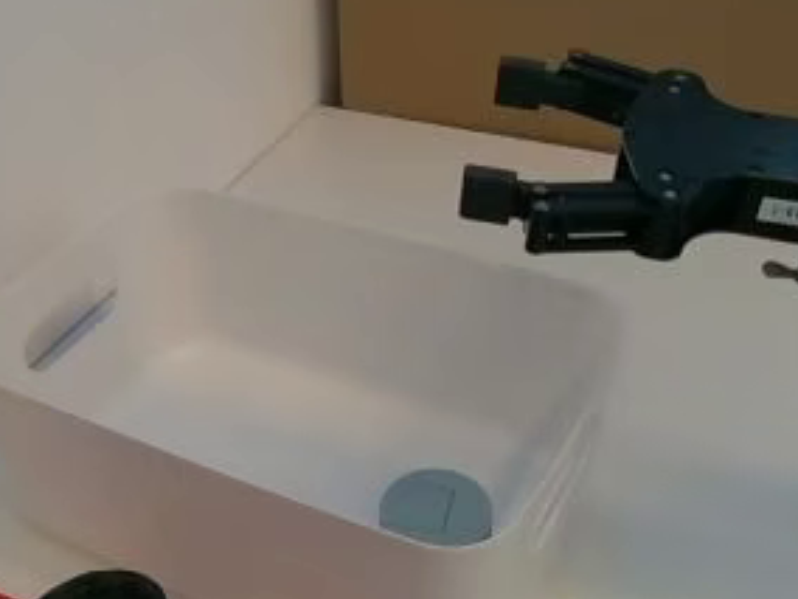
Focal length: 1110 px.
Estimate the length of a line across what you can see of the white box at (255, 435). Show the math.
Physical size ≈ 21.7 cm
Edge pixels: (189, 596), (344, 225)
Apparent size = √((344 − 189)² + (596 − 225)²) = 402 px
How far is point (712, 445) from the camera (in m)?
0.620
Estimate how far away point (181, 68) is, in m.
0.802
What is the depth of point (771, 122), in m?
0.390
